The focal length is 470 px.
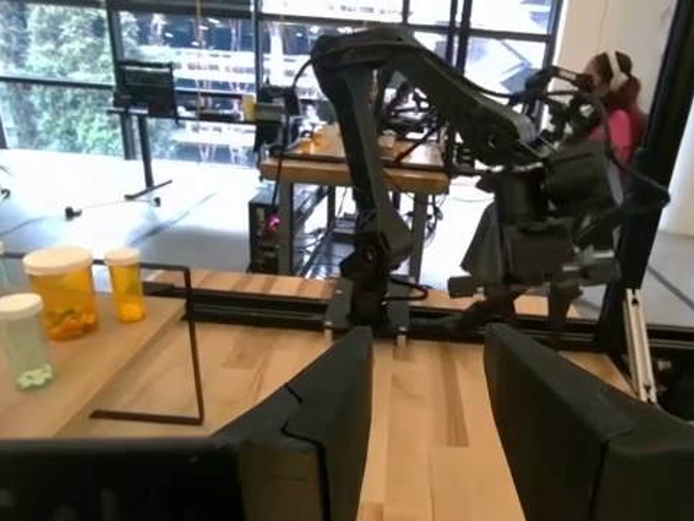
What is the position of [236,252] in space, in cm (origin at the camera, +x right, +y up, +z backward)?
(-71.1, 5.1, -310.9)

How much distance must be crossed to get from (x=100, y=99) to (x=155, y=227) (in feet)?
5.518

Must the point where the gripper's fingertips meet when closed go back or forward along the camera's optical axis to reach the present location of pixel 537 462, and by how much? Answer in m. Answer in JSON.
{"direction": "back", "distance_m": 0.033}

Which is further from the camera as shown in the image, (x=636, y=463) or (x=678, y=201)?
(x=678, y=201)

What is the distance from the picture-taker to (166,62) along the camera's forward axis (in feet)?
12.426

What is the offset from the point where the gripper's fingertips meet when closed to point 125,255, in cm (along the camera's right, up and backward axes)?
(-20.3, 2.4, -29.7)

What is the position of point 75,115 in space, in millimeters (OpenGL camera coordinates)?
(-2426, 1306, -4393)

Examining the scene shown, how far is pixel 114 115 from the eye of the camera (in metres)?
4.317

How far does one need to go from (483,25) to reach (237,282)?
3.619 metres

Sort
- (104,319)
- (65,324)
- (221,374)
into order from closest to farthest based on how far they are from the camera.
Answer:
(65,324)
(104,319)
(221,374)

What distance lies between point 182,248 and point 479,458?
115.49 inches

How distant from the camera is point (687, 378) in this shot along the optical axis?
65.8cm

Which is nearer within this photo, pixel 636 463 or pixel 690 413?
pixel 636 463

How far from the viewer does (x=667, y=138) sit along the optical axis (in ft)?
1.831

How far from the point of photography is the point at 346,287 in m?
0.788

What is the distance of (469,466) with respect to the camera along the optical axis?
463 mm

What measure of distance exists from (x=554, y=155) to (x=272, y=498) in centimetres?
51.9

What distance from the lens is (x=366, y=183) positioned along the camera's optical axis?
64.6cm

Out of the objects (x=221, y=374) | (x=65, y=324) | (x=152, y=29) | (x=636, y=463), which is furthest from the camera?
(x=152, y=29)

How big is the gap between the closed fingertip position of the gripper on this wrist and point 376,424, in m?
0.441

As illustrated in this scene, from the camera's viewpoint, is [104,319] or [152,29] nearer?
[104,319]

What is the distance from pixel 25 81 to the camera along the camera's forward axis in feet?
14.335

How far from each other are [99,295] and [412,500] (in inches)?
13.86

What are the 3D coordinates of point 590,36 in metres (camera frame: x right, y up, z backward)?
(1.878, 1.726, -3.458)

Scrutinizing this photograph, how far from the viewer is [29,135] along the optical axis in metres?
4.526

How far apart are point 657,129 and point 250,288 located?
0.649 meters

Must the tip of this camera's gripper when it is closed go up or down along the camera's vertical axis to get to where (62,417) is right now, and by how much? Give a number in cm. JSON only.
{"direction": "down", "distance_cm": 7.9}
